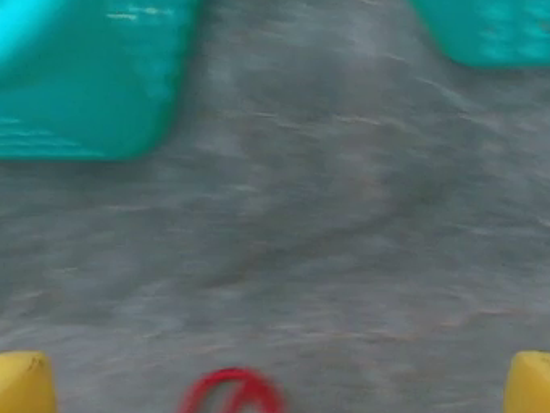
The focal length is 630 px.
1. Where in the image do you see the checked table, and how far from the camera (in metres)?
I can't tell, because I don't see any checked table.
